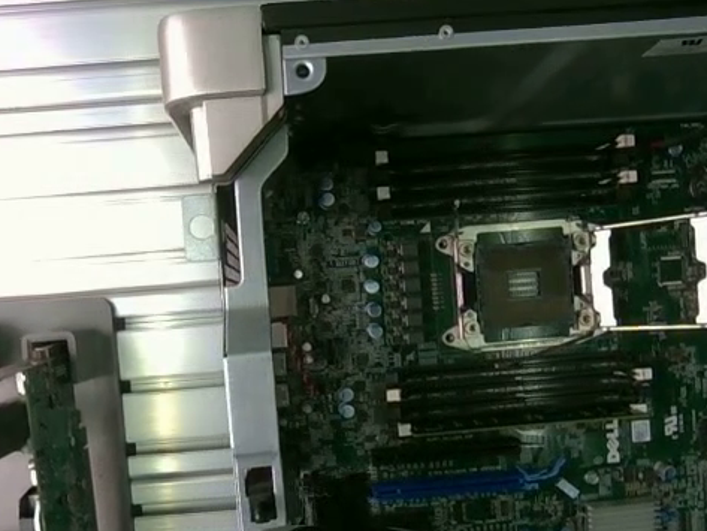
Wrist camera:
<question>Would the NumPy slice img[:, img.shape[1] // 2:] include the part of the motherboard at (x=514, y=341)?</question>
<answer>yes</answer>
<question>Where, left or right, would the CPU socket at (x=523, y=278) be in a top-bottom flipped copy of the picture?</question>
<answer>right</answer>
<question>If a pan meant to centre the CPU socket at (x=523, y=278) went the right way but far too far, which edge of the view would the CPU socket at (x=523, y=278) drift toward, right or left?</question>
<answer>left</answer>
